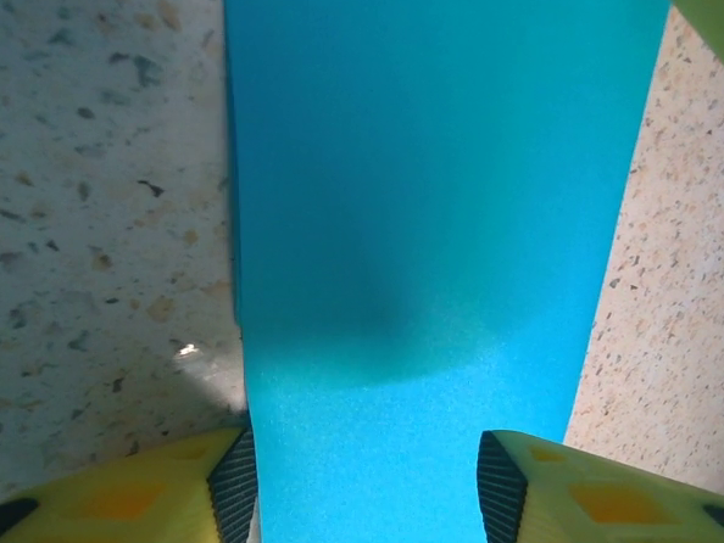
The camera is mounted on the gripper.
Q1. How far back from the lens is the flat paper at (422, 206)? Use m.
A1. 0.092 metres.

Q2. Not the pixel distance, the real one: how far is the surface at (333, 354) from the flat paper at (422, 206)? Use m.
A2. 0.034 metres.

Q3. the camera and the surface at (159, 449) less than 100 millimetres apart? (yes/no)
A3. Yes.

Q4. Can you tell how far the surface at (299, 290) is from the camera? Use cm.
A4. 8.5 centimetres.

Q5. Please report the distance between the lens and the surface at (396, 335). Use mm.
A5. 102 millimetres.

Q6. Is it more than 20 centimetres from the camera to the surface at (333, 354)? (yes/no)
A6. No.

